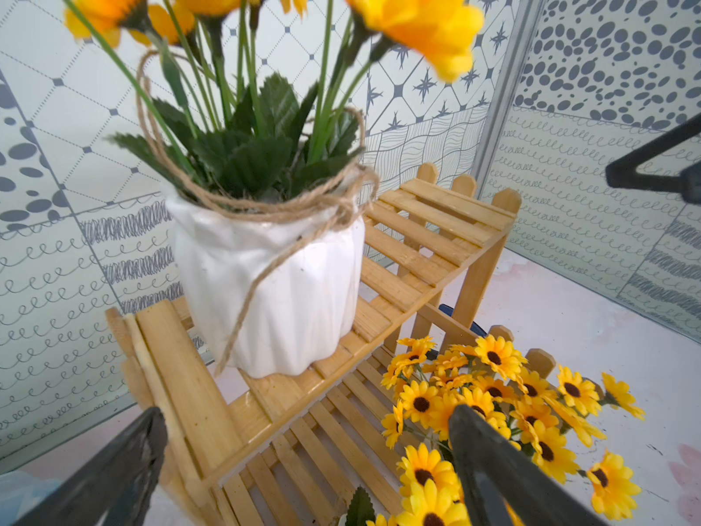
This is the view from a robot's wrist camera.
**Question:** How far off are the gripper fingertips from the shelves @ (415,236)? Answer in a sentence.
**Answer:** The shelves @ (415,236) sits 16.5 cm from the gripper's fingertips.

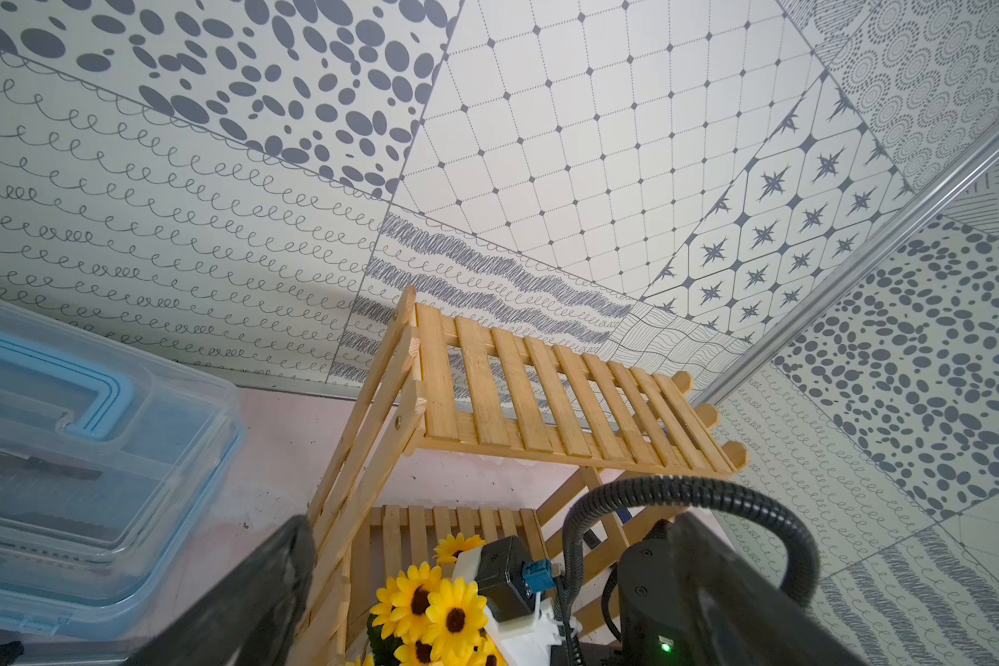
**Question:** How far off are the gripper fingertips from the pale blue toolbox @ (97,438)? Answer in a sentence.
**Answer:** The pale blue toolbox @ (97,438) sits 30.4 cm from the gripper's fingertips.

